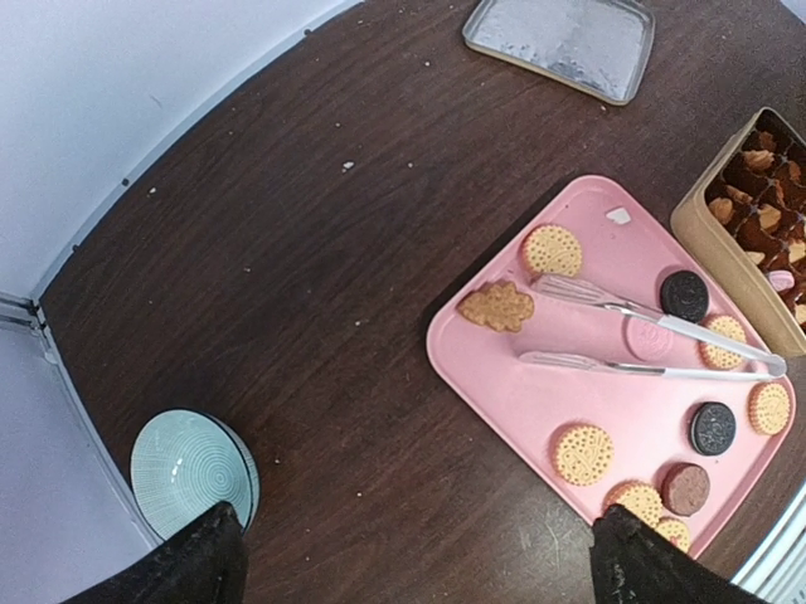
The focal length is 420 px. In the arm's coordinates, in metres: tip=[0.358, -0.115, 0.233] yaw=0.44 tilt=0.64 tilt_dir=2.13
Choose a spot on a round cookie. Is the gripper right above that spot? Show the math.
Round cookie: at (583, 452)
Where the gripper would land: (444, 446)
Gap right in the image ≈ 0.105 m
Gap up in the image ≈ -0.007 m
Image right, in the arm's axes = (cos(yaw), sin(yaw)) = (cos(0.44), sin(0.44)) = (0.905, 0.426)
Image up, in the arm's axes = (-sin(yaw), cos(yaw)) = (-0.426, 0.905)
Move = gap right × image right + gap up × image up = 0.105 × (0.905, 0.426) + (-0.007) × (-0.426, 0.905) = (0.098, 0.038) m
Goal = tip + move = (0.358, -0.115) + (0.098, 0.038) = (0.456, -0.077) m
Distance to move = √(0.098² + 0.038²) = 0.105 m
Lined up (within 0.02 m)? 0.105 ≥ 0.02, so no
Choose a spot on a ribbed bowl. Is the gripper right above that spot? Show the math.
Ribbed bowl: at (192, 464)
Where the gripper would land: (444, 446)
Gap right in the image ≈ -0.198 m
Gap up in the image ≈ -0.024 m
Image right, in the arm's axes = (cos(yaw), sin(yaw)) = (cos(0.44), sin(0.44)) = (0.905, 0.426)
Image up, in the arm's axes = (-sin(yaw), cos(yaw)) = (-0.426, 0.905)
Move = gap right × image right + gap up × image up = -0.198 × (0.905, 0.426) + (-0.024) × (-0.426, 0.905) = (-0.169, -0.106) m
Goal = tip + move = (0.358, -0.115) + (-0.169, -0.106) = (0.189, -0.221) m
Distance to move = √((-0.169)² + (-0.106)²) = 0.199 m
Lined up (within 0.02 m)? 0.199 ≥ 0.02, so no
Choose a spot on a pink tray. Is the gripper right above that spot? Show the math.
Pink tray: at (527, 403)
Where the gripper would land: (444, 446)
Gap right in the image ≈ 0.063 m
Gap up in the image ≈ 0.032 m
Image right, in the arm's axes = (cos(yaw), sin(yaw)) = (cos(0.44), sin(0.44)) = (0.905, 0.426)
Image up, in the arm's axes = (-sin(yaw), cos(yaw)) = (-0.426, 0.905)
Move = gap right × image right + gap up × image up = 0.063 × (0.905, 0.426) + 0.032 × (-0.426, 0.905) = (0.043, 0.056) m
Goal = tip + move = (0.358, -0.115) + (0.043, 0.056) = (0.401, -0.059) m
Distance to move = √(0.043² + 0.056²) = 0.071 m
Lined up (within 0.02 m)? 0.071 ≥ 0.02, so no
